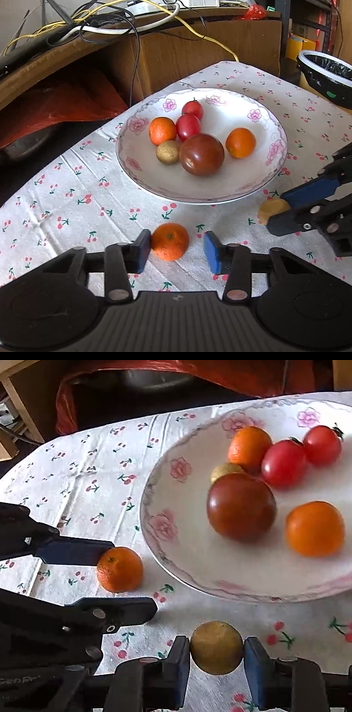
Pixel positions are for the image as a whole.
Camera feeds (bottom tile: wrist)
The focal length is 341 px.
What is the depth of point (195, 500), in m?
0.24
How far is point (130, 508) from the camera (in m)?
0.27
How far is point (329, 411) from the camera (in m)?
0.24
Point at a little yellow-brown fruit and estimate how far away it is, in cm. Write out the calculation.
Location: (216, 648)
Endpoints: (215, 620), (217, 675)
Apparent span = sqrt((217 - 215)**2 + (675 - 620)**2) = 55 px
Actual span ~ 2.4 cm
Distance = focal length * actual span / apparent span = 341 * 2.4 / 55 = 14.9 cm
